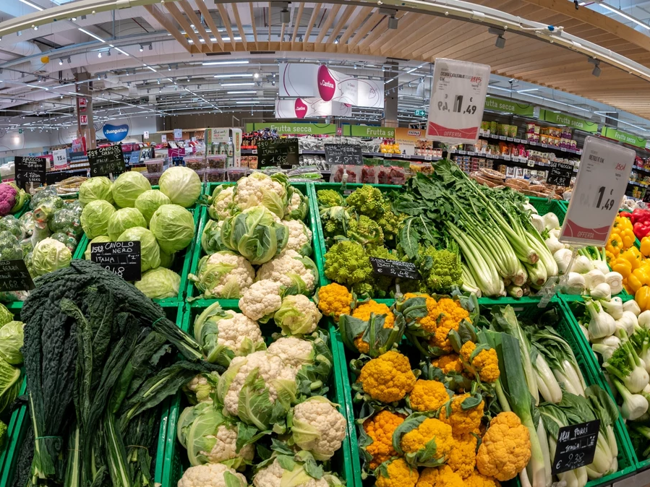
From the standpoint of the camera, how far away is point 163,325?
1.55m

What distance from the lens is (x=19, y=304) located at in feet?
5.89

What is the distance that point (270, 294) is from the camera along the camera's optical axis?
1737mm

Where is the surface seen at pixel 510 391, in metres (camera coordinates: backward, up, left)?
(-1.75, -0.63, -0.78)

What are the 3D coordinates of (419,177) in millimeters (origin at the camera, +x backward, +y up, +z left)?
(-2732, 447, -626)

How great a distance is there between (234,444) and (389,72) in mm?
11307

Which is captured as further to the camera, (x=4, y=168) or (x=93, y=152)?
(x=4, y=168)

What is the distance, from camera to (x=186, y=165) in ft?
20.7

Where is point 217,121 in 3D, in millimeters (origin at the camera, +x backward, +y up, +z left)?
(-23120, 7265, 6455)

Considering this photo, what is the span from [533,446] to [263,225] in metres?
1.48

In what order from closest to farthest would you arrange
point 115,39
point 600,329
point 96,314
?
point 96,314, point 600,329, point 115,39

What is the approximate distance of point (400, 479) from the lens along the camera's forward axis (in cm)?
139

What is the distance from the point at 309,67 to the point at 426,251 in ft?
27.0

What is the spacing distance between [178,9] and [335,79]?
5.28 m

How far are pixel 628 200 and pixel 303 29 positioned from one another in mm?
10970

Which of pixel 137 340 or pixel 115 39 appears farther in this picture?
pixel 115 39

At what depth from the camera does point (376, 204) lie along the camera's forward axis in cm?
236

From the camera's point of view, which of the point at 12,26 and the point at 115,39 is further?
the point at 115,39

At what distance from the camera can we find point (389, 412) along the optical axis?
61.1 inches

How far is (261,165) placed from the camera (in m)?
3.27

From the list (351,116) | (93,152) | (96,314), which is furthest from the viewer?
(351,116)

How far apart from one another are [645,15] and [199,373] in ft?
29.9

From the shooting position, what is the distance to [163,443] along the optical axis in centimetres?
142
